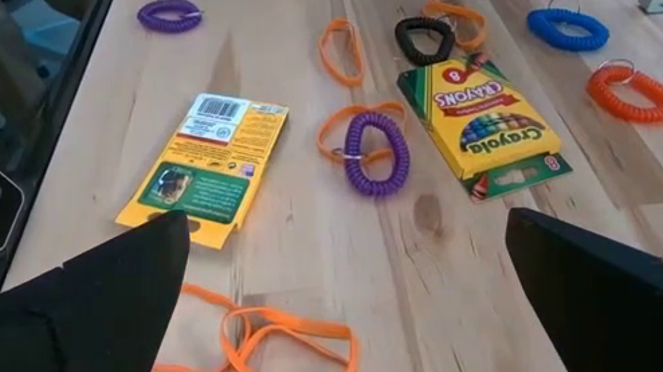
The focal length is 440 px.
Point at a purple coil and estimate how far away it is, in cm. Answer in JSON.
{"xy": [180, 7], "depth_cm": 40.5}
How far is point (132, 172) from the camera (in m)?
0.293
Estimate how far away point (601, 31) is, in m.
0.345
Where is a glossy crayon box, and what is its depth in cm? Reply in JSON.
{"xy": [497, 141], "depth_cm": 27.8}
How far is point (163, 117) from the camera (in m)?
0.324
